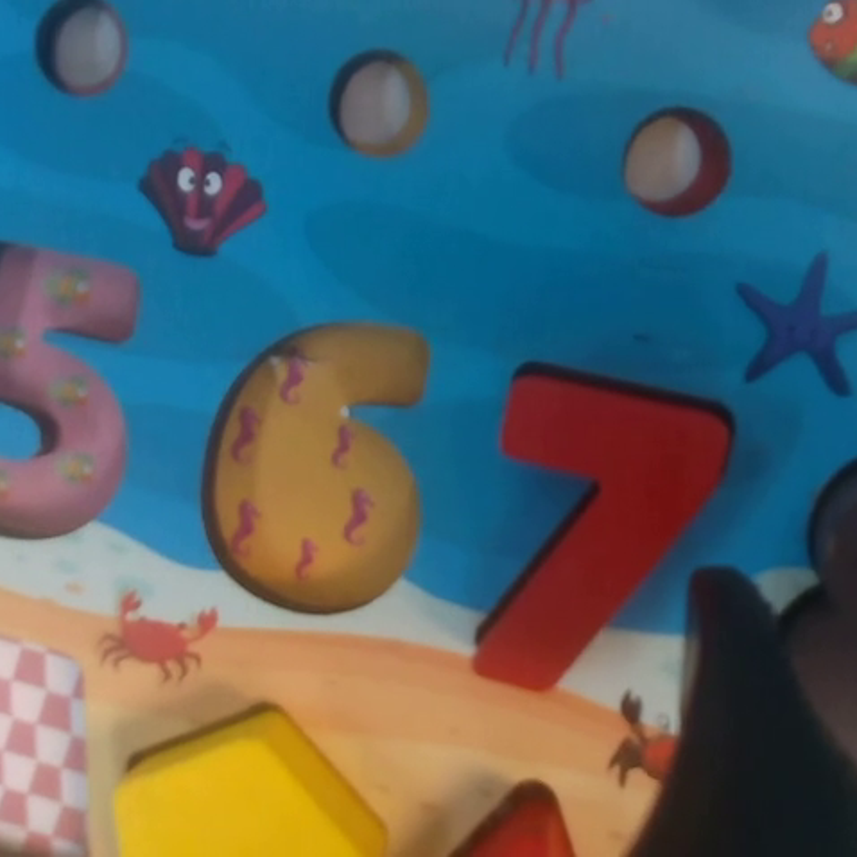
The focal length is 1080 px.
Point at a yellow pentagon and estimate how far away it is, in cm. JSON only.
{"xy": [235, 789], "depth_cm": 14.2}
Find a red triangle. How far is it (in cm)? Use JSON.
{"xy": [526, 825], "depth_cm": 14.1}
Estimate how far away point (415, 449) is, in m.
0.140
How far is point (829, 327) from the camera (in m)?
0.129
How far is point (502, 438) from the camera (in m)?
0.132
